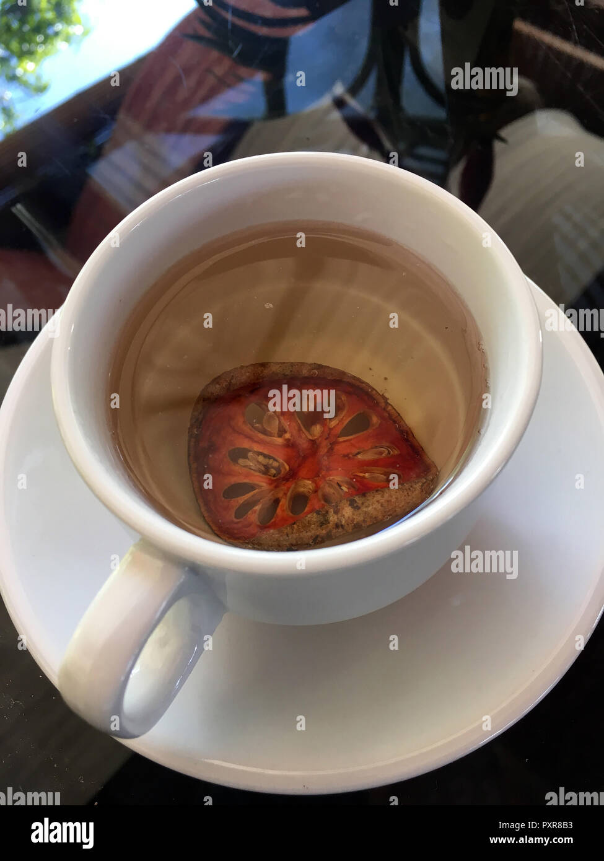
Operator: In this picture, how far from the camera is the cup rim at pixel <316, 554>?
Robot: Approximately 149 millimeters.
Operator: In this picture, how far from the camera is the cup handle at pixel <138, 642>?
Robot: Approximately 146 millimeters.
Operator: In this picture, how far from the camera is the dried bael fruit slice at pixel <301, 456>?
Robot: Approximately 210 millimeters.
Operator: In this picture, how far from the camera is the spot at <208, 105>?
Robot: Approximately 283 millimeters.
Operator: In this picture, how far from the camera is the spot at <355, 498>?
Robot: Approximately 197 millimeters.
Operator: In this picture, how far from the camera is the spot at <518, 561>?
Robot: Approximately 192 millimeters.
